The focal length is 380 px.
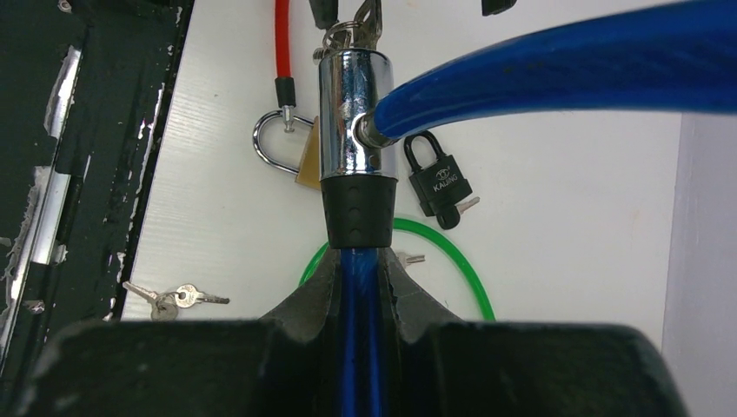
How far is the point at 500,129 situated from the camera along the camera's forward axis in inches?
17.77

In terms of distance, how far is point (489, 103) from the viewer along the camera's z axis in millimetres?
63

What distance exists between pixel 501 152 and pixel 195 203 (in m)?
0.34

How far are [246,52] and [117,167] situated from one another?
0.486ft

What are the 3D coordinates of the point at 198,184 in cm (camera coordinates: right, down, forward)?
(-14.5, -2.2, 32.4)

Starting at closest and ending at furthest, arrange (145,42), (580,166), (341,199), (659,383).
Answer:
(659,383)
(341,199)
(145,42)
(580,166)

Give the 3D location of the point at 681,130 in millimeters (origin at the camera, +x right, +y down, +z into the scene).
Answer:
(503, -126, 595)

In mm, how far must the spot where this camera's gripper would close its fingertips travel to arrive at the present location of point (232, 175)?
224

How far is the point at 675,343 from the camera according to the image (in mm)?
565

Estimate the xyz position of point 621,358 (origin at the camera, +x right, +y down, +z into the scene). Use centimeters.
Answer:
(2.2, 1.3, 3.3)

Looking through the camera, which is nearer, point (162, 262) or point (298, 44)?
point (162, 262)

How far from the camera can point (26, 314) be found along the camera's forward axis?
0.902 feet

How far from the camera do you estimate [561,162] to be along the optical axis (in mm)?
489

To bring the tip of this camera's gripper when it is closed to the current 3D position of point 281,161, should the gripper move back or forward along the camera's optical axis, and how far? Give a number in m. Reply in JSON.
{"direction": "forward", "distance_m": 0.201}

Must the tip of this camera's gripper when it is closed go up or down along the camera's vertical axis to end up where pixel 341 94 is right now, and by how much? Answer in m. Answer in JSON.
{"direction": "up", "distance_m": 0.051}

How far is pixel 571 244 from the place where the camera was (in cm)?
49.2

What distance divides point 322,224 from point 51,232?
8.39 inches

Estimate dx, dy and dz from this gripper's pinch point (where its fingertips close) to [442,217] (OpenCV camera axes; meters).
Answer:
(0.084, -0.008, 0.257)

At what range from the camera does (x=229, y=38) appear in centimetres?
33.7

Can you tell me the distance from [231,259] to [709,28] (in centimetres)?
33.8

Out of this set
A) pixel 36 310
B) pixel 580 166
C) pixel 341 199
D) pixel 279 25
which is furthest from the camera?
pixel 580 166

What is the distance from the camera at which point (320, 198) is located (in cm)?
36.4

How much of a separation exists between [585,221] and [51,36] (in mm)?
597

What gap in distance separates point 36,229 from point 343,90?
297 mm

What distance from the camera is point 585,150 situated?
507 mm

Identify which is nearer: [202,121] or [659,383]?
[659,383]

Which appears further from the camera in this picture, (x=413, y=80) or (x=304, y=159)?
(x=304, y=159)
